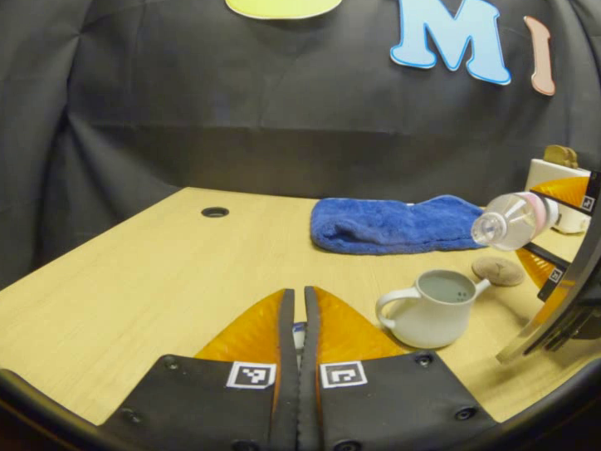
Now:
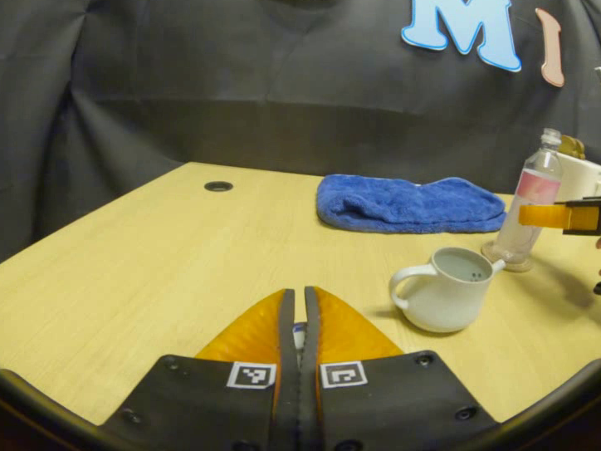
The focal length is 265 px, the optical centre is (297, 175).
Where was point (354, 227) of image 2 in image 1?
[346, 250]
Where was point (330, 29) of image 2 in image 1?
[320, 52]
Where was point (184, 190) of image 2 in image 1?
[182, 216]
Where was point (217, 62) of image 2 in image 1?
[210, 88]
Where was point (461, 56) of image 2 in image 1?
[450, 72]
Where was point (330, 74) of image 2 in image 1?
[321, 98]
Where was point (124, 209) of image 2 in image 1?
[125, 235]
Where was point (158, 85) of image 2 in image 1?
[154, 110]
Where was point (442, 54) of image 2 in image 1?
[431, 72]
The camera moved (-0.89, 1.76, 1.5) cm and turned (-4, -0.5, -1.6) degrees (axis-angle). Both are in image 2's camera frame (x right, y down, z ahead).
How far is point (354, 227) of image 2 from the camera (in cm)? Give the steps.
In image 1: (346, 250)
Lens distortion: too large to triangulate
Estimated depth ≈ 38.6 cm
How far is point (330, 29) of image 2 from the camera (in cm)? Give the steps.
In image 1: (320, 52)
Lens distortion: too large to triangulate
Estimated depth ≈ 52.9 cm
